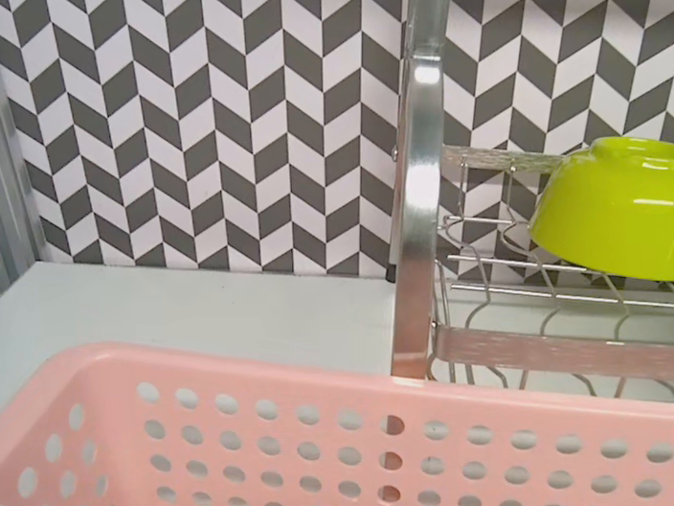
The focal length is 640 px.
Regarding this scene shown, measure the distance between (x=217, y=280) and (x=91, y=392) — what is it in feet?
0.833

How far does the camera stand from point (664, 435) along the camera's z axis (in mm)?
214

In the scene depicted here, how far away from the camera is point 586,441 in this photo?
0.217 m

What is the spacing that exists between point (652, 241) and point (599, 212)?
30 millimetres

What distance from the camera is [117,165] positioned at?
470 millimetres

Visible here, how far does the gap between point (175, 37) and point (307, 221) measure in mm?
147

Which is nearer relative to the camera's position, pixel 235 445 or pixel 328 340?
pixel 235 445

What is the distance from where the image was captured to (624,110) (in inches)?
17.78

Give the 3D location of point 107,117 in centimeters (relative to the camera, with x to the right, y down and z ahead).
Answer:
(-16.2, -8.7, 45.7)

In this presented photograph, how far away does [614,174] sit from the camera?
1.167ft

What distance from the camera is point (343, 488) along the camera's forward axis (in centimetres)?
23.5

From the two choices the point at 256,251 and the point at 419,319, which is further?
the point at 256,251

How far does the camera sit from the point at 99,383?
224 mm

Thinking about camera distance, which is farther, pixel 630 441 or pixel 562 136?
pixel 562 136

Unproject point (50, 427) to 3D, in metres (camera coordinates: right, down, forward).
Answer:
(-0.095, 0.055, 0.206)

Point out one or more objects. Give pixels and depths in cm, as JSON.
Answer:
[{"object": "pink basket", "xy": [466, 408], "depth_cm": 21.5}]

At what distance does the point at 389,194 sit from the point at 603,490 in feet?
0.891

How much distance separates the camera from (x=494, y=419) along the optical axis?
0.709ft
